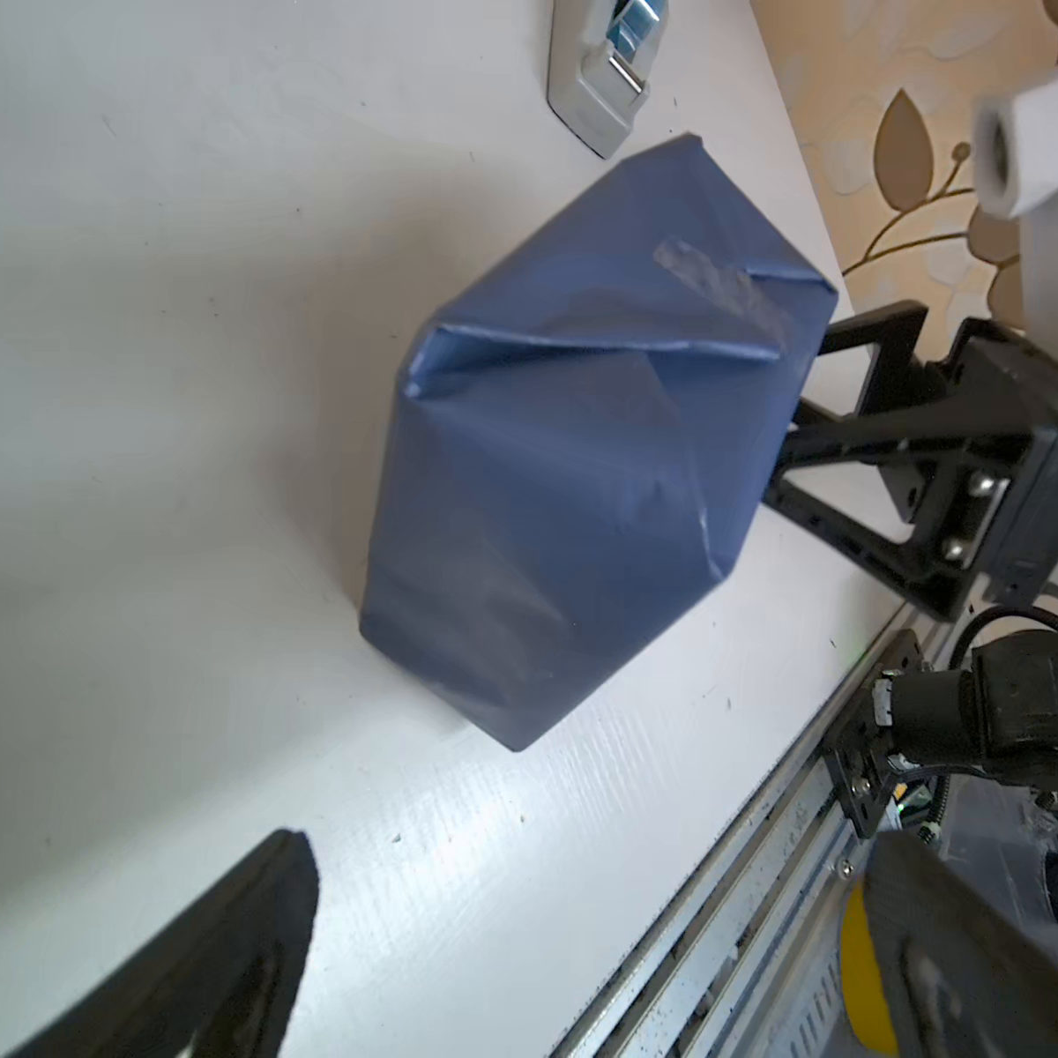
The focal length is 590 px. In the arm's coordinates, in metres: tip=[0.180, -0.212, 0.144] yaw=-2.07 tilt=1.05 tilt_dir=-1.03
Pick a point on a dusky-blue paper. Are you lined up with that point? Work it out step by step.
Dusky-blue paper: at (599, 387)
Where the gripper would land, going straight down: (301, 825)
Offset right in the image ≈ -0.004 m
Offset up in the image ≈ 0.080 m
Image right, in the arm's axes = (cos(yaw), sin(yaw)) = (cos(-2.07), sin(-2.07)) = (-0.479, -0.878)
Image up, in the arm's axes = (-sin(yaw), cos(yaw)) = (0.878, -0.479)
Move = offset right · image right + offset up · image up = -0.004 · (-0.479, -0.878) + 0.080 · (0.878, -0.479) = (0.072, -0.035) m
New position = tip + move = (0.180, -0.212) + (0.072, -0.035) = (0.252, -0.247) m
Distance to move = √(0.072² + (-0.035)²) = 0.080 m
Lined up (within 0.02 m)? 0.080 ≥ 0.02, so no
